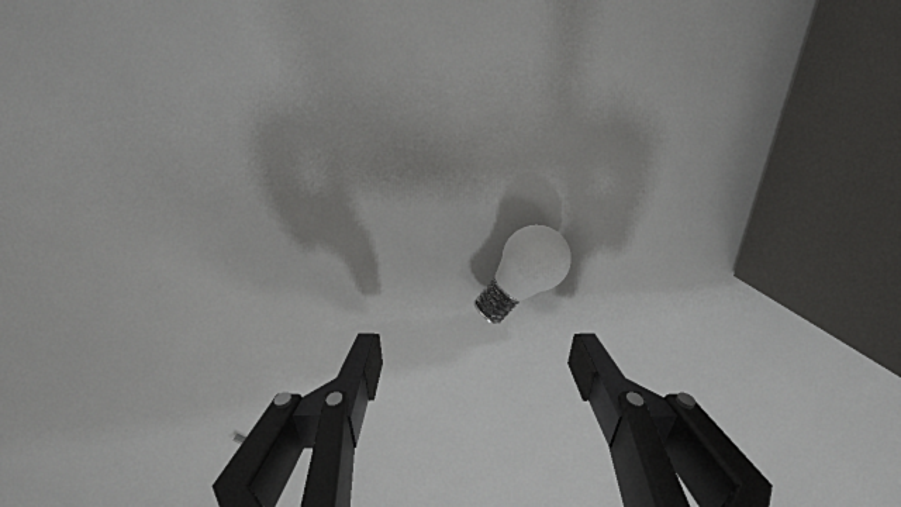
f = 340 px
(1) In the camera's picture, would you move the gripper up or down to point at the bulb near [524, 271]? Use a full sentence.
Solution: For pointing at the bulb near [524, 271], the required shift in the wrist image is up.
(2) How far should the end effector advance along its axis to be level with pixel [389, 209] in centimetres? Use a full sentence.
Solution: Moving straight along its axis, the tool tip reaches the level of pixel [389, 209] after 2.6 centimetres.
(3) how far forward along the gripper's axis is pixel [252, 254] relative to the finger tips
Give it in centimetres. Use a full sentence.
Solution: Depth-wise, along the approach, pixel [252, 254] lies in front of the fingers by 2.5 centimetres.
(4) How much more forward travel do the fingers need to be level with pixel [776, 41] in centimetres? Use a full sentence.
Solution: Ignoring sideways offset, pixel [776, 41] is ahead of the fingertips along the tool axis by 2.9 centimetres.
